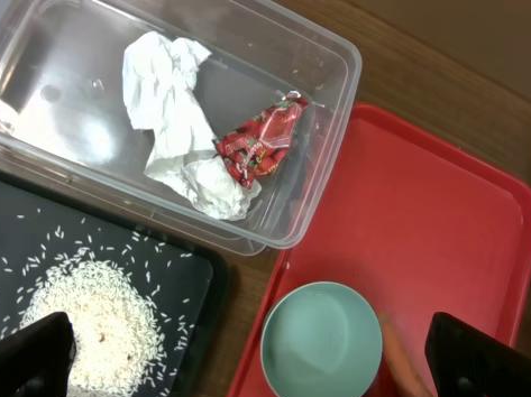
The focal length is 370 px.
The lateral offset of the red tray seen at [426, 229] from the gripper fingertips is 200 millimetres right.
The gripper-frame vertical offset from the gripper line to the white tissue comes out to 41 millimetres up.
The along-axis distance from the fingertips to the white tissue works out to 286 millimetres.
The distance separating the red wrapper from the fingertips is 274 millimetres.
Measured along the approach axis, the fingertips are short of the red tray by 294 millimetres.
To be in line with the white tissue, the fingertips should slide 85 millimetres left.
